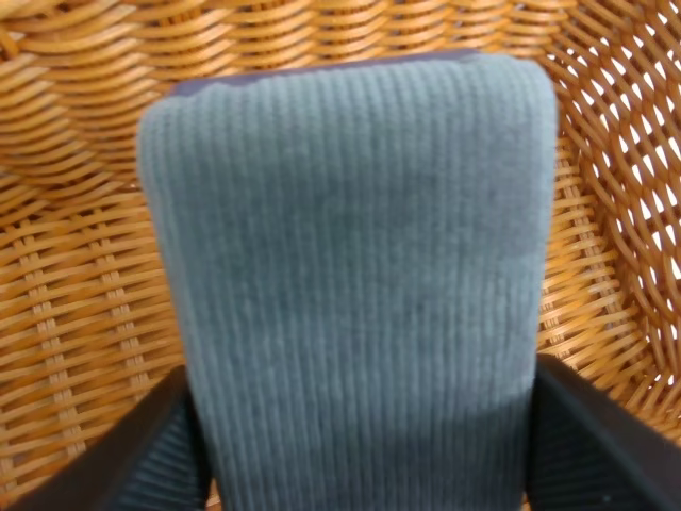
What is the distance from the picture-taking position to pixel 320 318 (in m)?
0.097

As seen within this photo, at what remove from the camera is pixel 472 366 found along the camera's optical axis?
103mm

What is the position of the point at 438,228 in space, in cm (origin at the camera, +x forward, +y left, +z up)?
(9.3, -1.4, 0.4)

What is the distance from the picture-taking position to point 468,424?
0.107 m

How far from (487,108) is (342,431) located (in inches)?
2.18

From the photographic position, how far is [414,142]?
8.8 centimetres

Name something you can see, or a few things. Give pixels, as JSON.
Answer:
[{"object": "basket weave", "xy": [75, 266]}]

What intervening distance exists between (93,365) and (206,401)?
156 mm

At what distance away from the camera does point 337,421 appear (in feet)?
0.344

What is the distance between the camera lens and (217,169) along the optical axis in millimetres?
87

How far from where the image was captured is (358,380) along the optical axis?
10.2cm

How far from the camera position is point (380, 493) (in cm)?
11.1

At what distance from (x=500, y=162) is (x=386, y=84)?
0.063ft

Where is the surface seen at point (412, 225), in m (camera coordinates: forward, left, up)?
(0.093, -0.010, 0.005)
